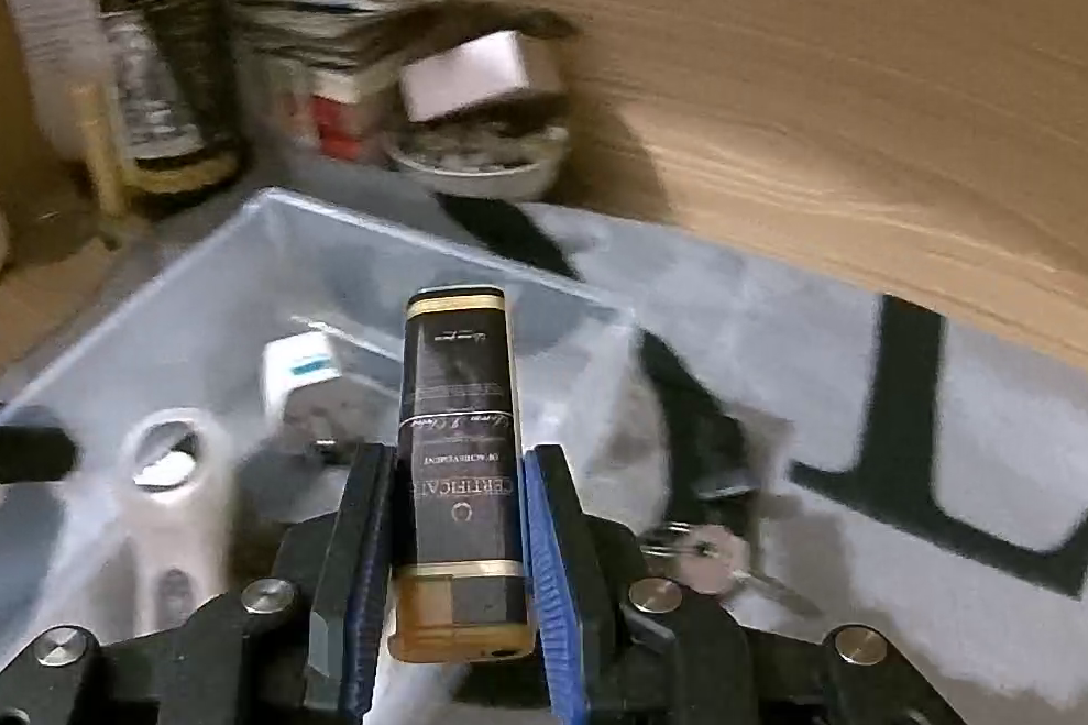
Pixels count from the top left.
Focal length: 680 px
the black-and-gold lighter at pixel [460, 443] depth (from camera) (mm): 121
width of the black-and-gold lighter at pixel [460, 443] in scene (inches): 0.8
